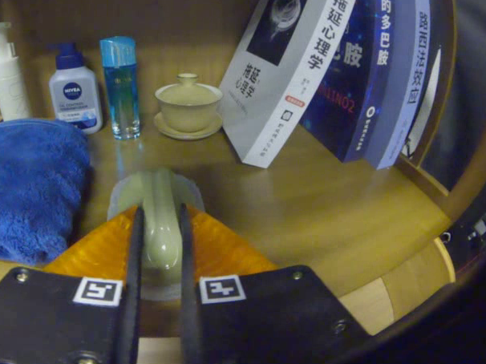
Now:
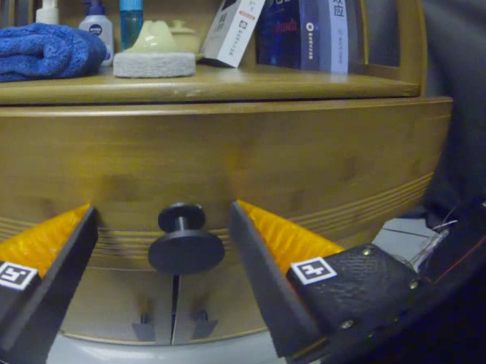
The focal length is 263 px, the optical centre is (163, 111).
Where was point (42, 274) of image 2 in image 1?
on the gripper
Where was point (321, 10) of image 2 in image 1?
[392, 90]
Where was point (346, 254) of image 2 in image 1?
on the gripper
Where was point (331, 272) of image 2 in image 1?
on the gripper
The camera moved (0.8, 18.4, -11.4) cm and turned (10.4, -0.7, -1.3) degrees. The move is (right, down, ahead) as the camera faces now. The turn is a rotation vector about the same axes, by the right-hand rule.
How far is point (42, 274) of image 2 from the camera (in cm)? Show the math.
In image 1: it moves with the camera, so can't triangulate
Depth ≈ 7.4 cm
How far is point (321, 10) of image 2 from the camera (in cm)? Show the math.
In image 1: (392, 90)
Lens distortion: too large to triangulate
Depth ≈ 30.3 cm
